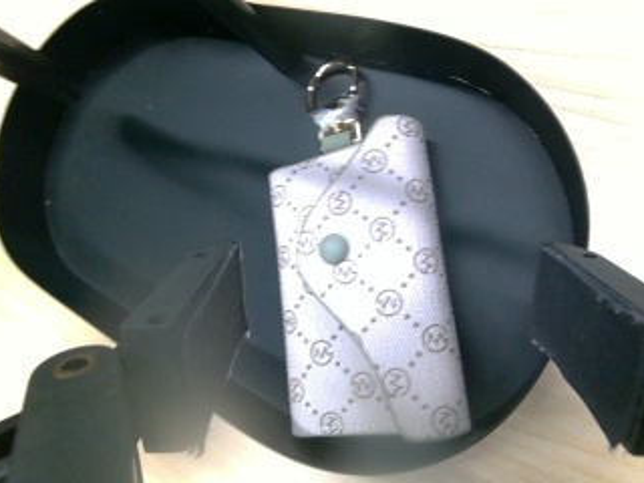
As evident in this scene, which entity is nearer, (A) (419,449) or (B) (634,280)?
(B) (634,280)

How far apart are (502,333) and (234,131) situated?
0.15 metres

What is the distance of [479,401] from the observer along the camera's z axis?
0.477 feet

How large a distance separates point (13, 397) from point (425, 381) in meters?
0.24

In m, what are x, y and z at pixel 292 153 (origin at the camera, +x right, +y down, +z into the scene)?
(-0.012, -0.038, 0.193)

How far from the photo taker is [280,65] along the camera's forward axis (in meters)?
0.20

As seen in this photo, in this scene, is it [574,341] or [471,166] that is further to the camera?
[471,166]

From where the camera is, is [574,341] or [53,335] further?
[53,335]

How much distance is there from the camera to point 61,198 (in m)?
0.26

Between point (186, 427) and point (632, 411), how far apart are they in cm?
7.2

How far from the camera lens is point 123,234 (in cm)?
23.4

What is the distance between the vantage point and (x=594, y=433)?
13.0 centimetres

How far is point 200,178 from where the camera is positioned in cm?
21.6

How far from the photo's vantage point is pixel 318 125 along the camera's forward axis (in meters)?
0.19

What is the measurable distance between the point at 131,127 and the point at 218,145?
0.06m

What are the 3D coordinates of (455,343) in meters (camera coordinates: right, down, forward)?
(0.043, 0.032, 0.136)

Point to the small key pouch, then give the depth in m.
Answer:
(367,280), 0.141 m

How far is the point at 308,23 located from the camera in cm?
17.6
